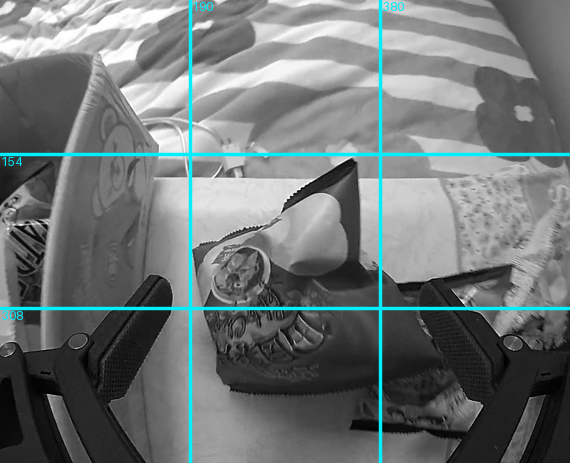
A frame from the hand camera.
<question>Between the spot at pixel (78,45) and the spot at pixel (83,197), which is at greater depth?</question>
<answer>the spot at pixel (78,45)</answer>
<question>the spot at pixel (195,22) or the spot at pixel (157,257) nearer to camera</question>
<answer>the spot at pixel (157,257)</answer>
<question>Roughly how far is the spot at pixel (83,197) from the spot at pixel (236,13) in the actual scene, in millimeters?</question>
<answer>roughly 513 millimeters</answer>
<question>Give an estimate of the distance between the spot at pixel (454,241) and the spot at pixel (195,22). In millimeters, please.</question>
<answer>roughly 548 millimeters</answer>
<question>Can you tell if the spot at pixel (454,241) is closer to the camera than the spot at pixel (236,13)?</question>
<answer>yes</answer>
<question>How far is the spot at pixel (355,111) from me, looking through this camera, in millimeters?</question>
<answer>roughly 393 millimeters</answer>
